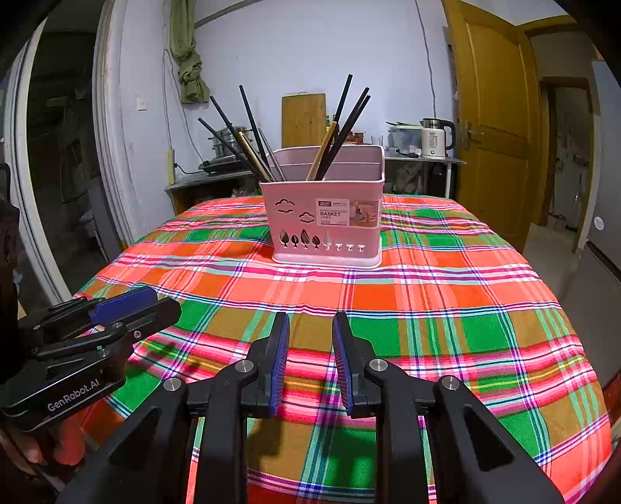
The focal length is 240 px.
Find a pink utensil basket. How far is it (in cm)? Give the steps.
Location: (322, 223)
Edge pixels: (264, 202), (381, 207)
Apparent size = sqrt((381 - 264)^2 + (207 - 202)^2) = 117 px
Real size ≈ 13.8 cm
Depth = focal length * real size / apparent size = 240 * 13.8 / 117 = 28.3 cm
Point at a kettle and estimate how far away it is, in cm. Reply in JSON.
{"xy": [434, 145], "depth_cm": 107.7}
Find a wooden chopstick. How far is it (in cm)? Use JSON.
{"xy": [311, 175], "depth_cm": 24.9}
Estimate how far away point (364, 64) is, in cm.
121.9
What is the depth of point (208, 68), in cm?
126.4
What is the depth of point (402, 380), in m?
0.069
